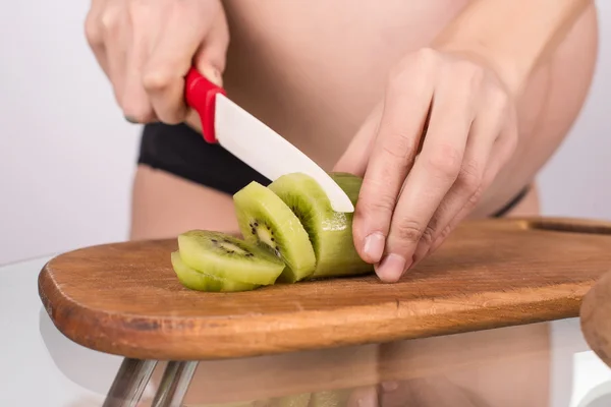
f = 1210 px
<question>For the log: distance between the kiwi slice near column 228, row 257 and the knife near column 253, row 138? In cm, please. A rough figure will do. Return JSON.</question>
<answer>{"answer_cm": 9}</answer>
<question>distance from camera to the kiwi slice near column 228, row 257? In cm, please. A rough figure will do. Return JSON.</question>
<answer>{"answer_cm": 55}</answer>
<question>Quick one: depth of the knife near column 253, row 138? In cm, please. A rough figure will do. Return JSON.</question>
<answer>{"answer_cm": 62}</answer>
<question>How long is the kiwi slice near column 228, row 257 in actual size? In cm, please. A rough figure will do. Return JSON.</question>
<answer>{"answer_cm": 5}</answer>
